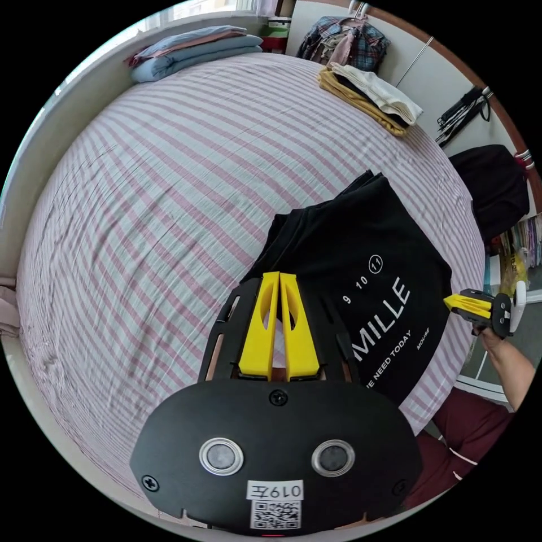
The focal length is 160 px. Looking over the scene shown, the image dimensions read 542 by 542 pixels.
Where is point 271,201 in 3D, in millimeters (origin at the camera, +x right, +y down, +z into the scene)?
(-2, -111, 227)

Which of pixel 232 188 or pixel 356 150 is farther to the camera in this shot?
pixel 356 150

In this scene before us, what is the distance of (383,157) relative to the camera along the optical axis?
265 millimetres

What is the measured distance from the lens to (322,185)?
24.0 cm

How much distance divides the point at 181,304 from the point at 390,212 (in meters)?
0.382

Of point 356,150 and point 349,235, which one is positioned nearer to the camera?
point 349,235

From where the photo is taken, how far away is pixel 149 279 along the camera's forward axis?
20.1 centimetres

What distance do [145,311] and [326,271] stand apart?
282 mm

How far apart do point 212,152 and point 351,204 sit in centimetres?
25.5

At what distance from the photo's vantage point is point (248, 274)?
8.24 inches

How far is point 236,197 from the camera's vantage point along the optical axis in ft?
0.726

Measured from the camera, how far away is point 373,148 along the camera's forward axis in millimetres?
264

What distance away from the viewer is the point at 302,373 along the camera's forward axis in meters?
0.061

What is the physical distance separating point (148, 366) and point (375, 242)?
435mm

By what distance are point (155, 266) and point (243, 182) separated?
18.7cm

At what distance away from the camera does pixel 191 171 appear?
0.710 ft

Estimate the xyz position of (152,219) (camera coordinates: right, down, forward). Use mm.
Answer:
(-197, -91, 205)

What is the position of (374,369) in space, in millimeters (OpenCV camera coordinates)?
(173, 161, 212)

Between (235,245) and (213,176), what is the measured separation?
12.8 centimetres

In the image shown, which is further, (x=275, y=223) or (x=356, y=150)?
(x=356, y=150)

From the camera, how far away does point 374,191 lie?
0.218 meters
